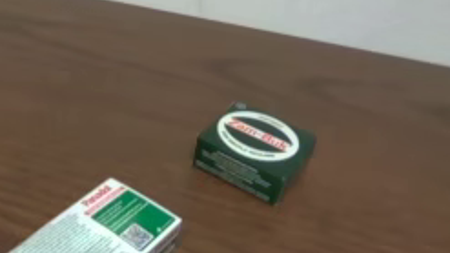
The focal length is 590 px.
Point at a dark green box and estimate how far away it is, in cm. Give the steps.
Location: (254, 151)
Endpoints: (209, 128), (297, 172)
Size in the image = sqrt((297 - 209)^2 + (172 - 128)^2) = 98 px
Physical size: about 6.4 cm
Depth = focal length * physical size / size in the image = 590 * 6.4 / 98 = 38.5 cm
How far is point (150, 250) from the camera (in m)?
0.30
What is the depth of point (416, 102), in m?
0.52
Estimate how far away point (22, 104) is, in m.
0.45
